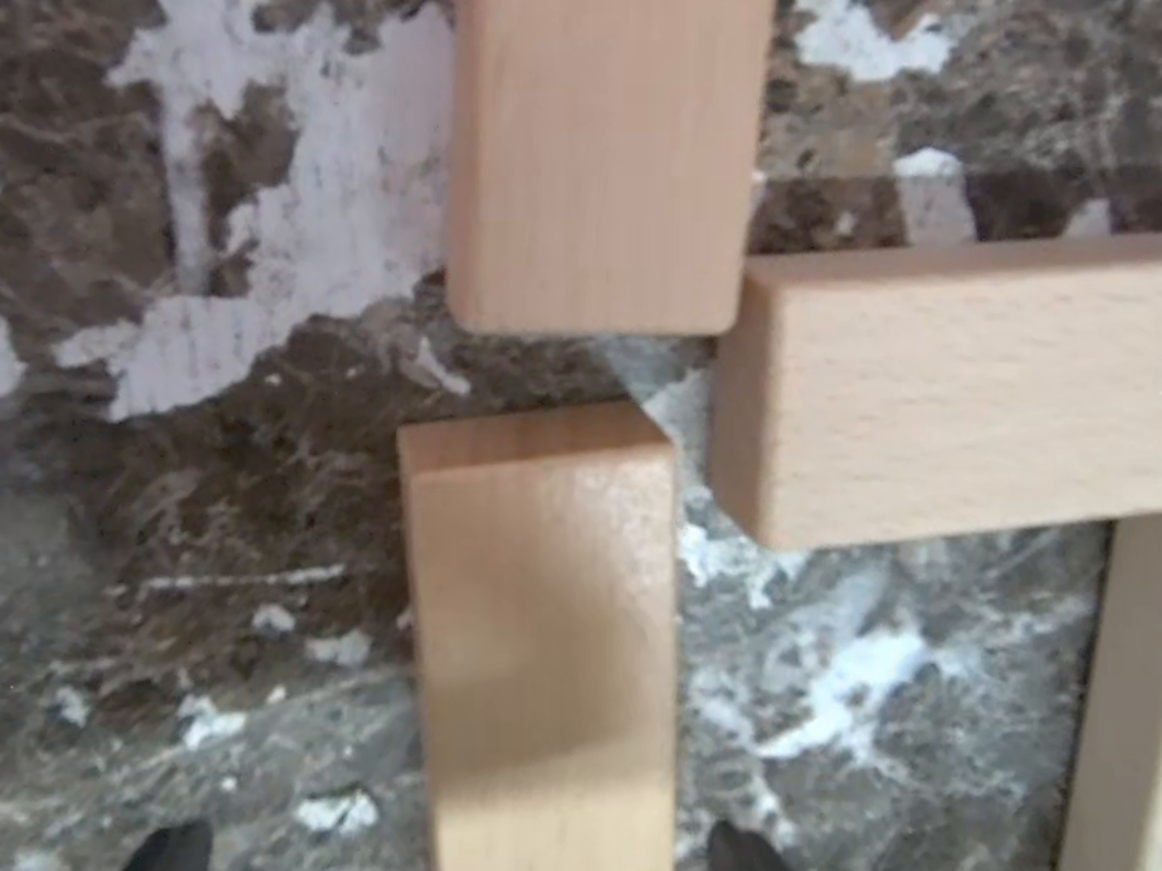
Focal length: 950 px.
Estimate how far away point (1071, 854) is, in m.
0.14
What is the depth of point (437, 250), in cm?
10.6
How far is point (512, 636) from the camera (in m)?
0.10
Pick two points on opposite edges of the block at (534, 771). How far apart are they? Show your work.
True span ≈ 2.9 cm
Edge pixels: (429, 780), (675, 760)
Span in the image = √((675 − 429)² + (780 − 760)²) = 247 px
